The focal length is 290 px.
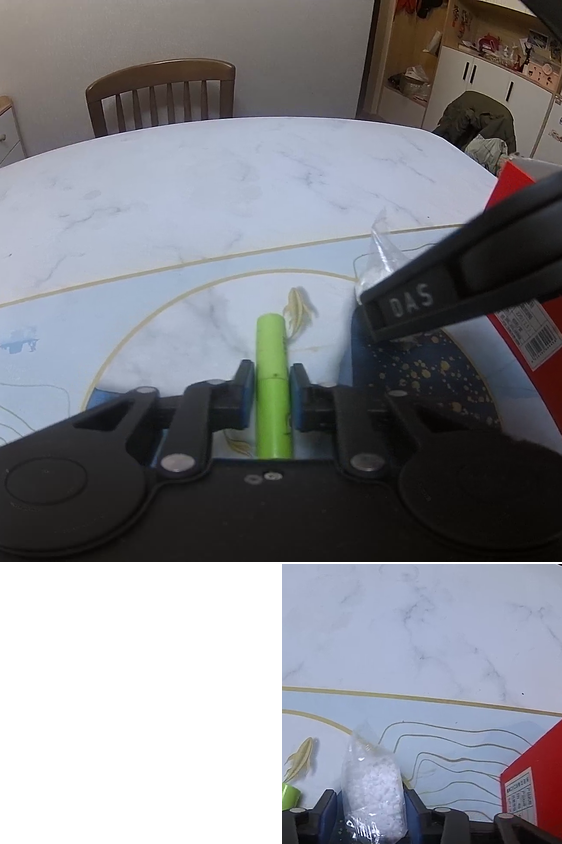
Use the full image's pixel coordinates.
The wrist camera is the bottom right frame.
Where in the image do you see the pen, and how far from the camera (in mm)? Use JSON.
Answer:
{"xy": [282, 798], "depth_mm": 144}

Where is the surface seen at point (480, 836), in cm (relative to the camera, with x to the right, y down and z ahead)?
(2.1, 4.4, 8.8)

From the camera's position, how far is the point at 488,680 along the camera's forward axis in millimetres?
243

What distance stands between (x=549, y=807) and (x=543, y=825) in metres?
0.01

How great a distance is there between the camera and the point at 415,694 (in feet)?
0.73

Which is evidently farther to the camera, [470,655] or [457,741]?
[470,655]

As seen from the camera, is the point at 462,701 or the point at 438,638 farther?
the point at 438,638

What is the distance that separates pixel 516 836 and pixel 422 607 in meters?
0.24

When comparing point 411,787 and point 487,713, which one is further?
point 487,713

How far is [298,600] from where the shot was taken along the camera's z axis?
263mm

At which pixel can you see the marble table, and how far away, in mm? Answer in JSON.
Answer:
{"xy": [372, 606], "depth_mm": 270}

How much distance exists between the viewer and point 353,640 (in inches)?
9.56

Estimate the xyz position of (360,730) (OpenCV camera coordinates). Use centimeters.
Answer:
(-4.3, 1.9, 20.1)

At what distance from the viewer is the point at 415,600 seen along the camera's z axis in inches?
11.08

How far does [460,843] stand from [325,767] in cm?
13.3

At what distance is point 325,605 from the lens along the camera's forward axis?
0.26 metres

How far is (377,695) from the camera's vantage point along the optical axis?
21.8 centimetres

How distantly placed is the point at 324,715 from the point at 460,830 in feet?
0.49

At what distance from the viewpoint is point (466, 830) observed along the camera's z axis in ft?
0.27
